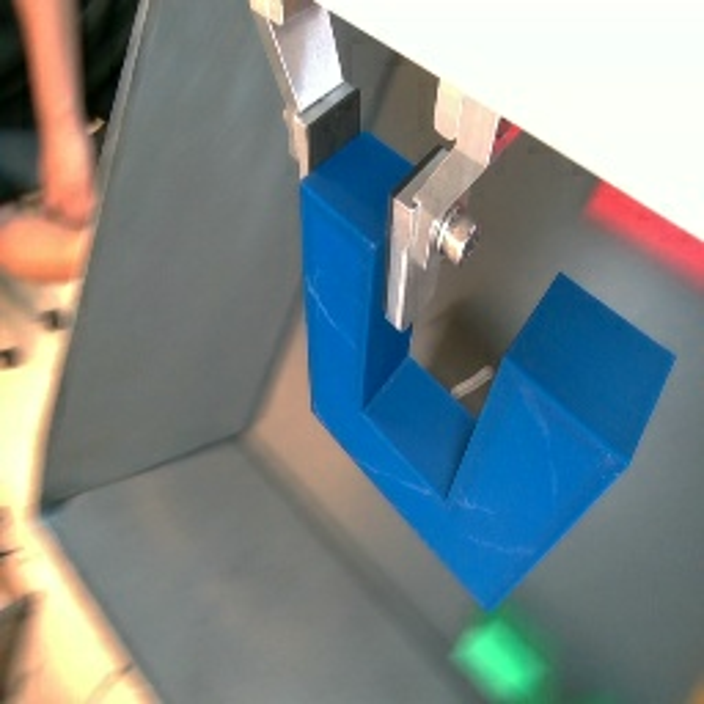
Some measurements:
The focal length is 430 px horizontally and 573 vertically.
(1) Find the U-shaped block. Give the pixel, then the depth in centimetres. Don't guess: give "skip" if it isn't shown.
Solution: (424, 424), 16.5 centimetres
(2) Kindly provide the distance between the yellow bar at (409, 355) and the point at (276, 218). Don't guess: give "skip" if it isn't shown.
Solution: skip
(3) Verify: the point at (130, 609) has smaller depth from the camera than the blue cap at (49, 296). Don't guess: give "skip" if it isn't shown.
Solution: skip
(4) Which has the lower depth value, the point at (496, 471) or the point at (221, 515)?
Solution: The point at (496, 471)
